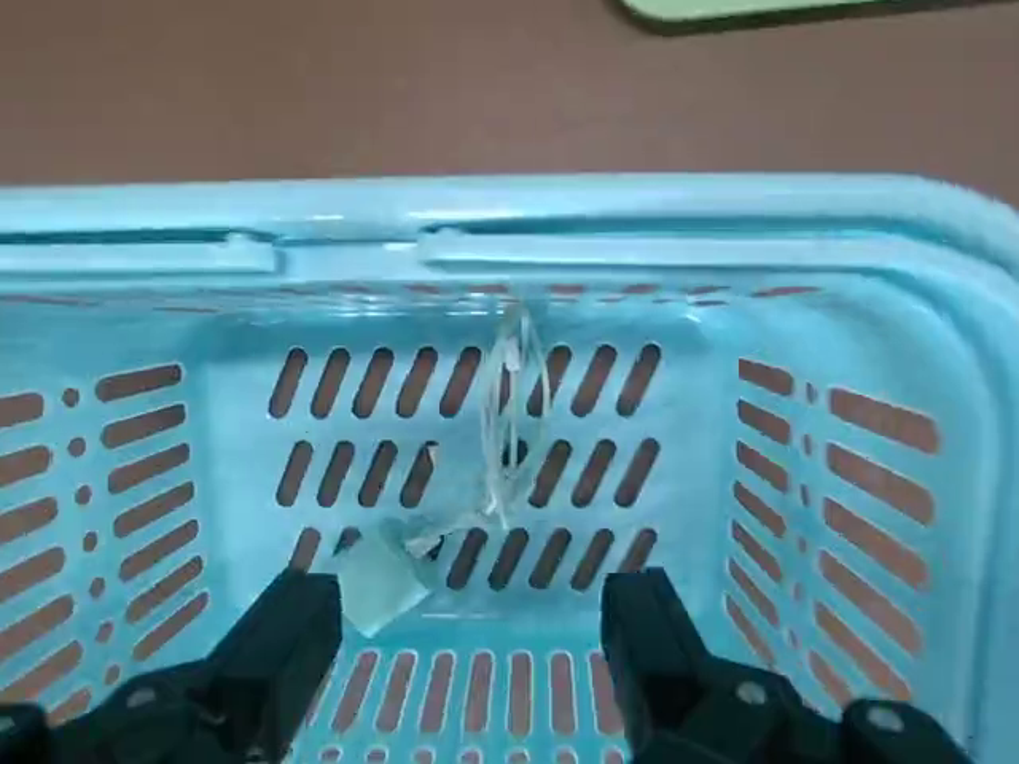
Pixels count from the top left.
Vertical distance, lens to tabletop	0.30 metres
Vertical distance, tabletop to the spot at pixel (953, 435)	0.15 metres
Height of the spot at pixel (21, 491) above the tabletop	0.10 metres
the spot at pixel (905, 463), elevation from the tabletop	0.13 metres
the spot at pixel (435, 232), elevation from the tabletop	0.17 metres
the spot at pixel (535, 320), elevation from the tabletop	0.00 metres
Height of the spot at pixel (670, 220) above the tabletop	0.17 metres
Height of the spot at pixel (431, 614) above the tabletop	0.00 metres
